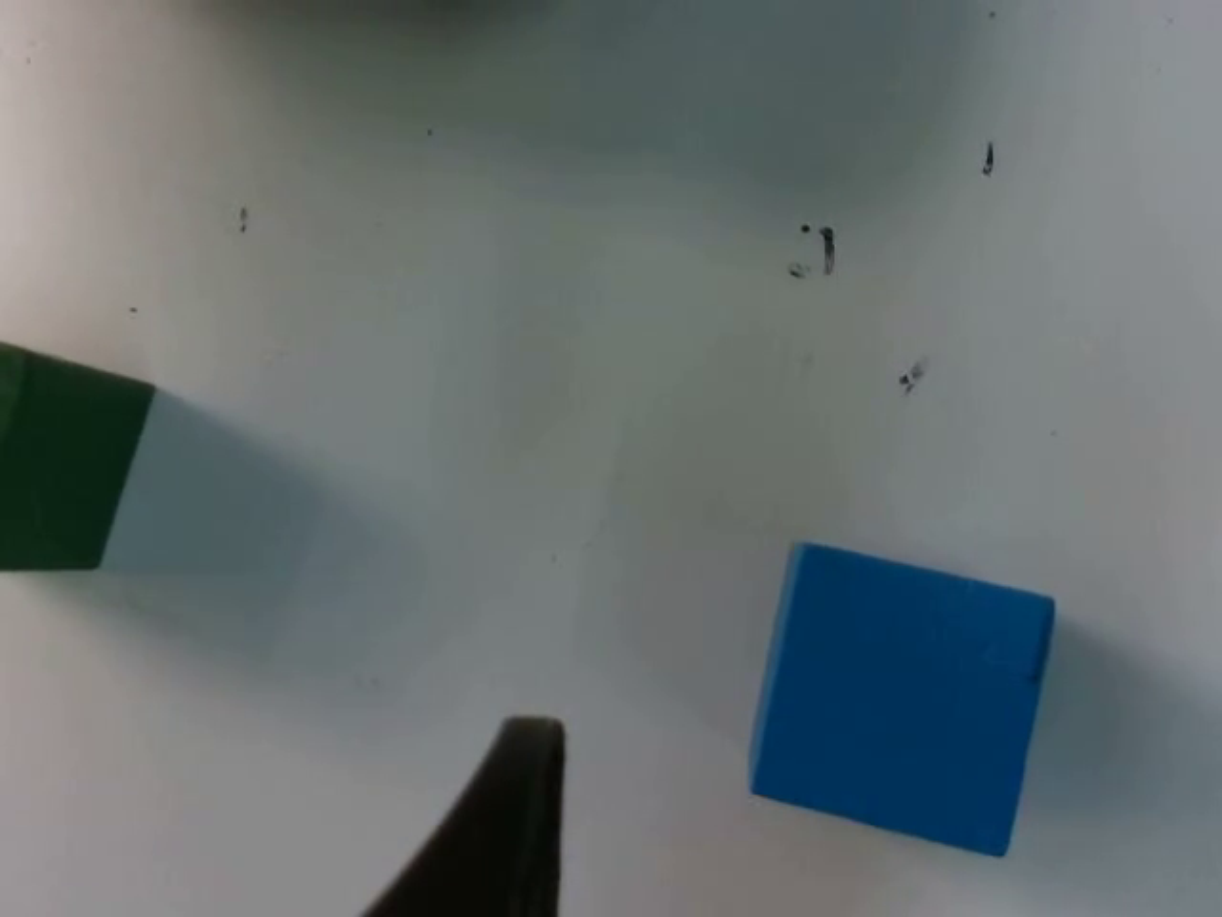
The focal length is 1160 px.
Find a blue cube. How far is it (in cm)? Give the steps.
Position in the image: (902, 696)
Edge pixels: (766, 669), (1032, 728)
Size in the image = √((1032 - 766)² + (728 - 669)²) = 272 px
Real size ≈ 5.1 cm
Depth = focal length × real size / size in the image = 1160 × 5.1 / 272 = 21.8 cm
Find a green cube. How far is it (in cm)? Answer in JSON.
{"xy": [58, 459], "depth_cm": 26.9}
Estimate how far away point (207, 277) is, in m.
0.301
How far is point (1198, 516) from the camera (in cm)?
26.7
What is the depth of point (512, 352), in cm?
28.9
